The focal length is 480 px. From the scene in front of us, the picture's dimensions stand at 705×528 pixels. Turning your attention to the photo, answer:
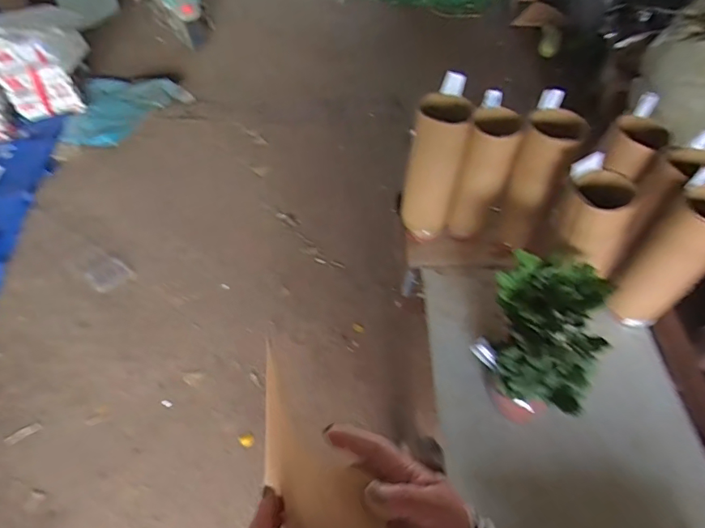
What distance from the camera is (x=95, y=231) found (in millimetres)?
1929

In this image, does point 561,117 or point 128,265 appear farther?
point 128,265

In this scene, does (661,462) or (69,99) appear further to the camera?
(69,99)

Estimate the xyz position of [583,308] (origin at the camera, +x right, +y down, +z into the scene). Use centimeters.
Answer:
(45.4, 8.8, 93.7)

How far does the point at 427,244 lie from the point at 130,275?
1.182 m

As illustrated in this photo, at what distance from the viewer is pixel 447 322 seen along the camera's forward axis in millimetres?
1187

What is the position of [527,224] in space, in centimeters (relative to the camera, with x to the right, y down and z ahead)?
(44.1, -9.9, 120.4)

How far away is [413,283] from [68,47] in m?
2.020

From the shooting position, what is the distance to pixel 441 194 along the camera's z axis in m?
1.247

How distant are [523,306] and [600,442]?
0.349 metres

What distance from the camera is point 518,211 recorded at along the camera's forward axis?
47.69 inches

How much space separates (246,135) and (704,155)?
1913 mm

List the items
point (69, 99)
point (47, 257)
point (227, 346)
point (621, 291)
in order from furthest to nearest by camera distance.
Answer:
point (69, 99) > point (47, 257) > point (227, 346) > point (621, 291)

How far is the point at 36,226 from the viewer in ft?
6.332

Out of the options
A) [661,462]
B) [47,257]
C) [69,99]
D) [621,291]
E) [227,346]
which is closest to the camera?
[661,462]

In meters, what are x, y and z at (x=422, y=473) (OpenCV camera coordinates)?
(0.058, 0.172, 0.391)

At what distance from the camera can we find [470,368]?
1118 mm

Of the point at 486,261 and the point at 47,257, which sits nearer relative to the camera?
the point at 486,261

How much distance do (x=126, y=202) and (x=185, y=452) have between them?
1.162 m

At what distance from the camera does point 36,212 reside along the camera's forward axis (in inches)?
78.13

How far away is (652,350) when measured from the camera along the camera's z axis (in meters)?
1.205

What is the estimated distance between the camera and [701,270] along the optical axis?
108.5 cm

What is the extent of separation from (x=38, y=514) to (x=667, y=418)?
158.2 centimetres
